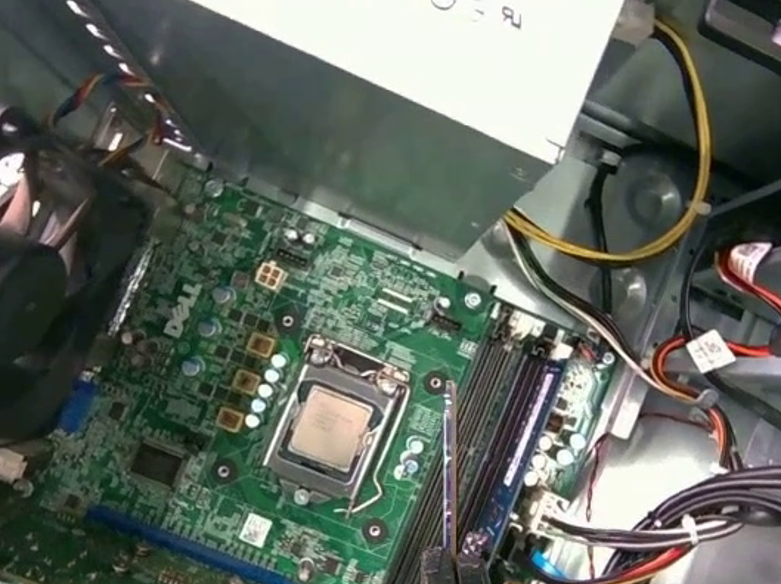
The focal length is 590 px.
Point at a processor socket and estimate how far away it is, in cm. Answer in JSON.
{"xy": [349, 397], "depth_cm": 27.2}
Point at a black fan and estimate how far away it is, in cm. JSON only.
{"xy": [37, 263], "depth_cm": 16.6}
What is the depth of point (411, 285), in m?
0.28
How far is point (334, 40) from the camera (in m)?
0.14
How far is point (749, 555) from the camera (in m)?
0.32
